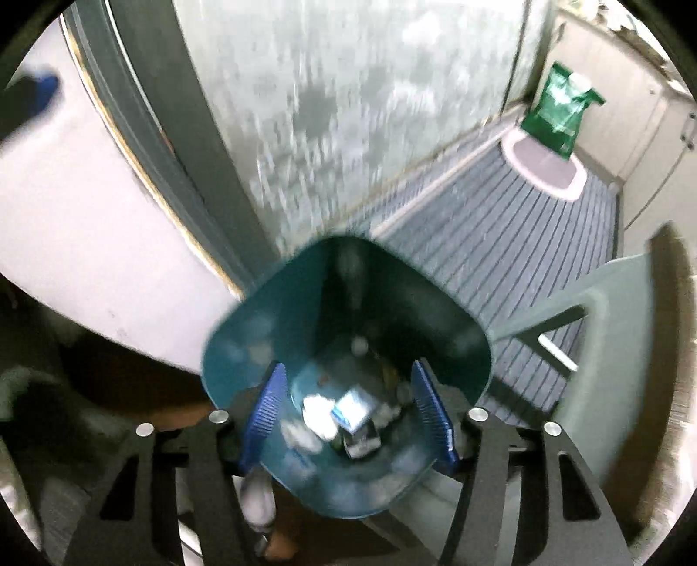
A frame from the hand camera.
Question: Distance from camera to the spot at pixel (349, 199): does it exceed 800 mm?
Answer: No.

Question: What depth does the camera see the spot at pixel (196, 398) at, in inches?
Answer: Somewhere near 25.0 in.

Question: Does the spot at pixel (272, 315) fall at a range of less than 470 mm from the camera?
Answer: Yes.

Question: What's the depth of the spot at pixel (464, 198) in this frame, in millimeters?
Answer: The depth is 663 mm.

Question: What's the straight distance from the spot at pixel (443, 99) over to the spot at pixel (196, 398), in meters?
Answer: Roughly 0.958 m.

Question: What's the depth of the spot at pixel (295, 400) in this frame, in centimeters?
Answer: It's roughly 46.0 cm from the lens.

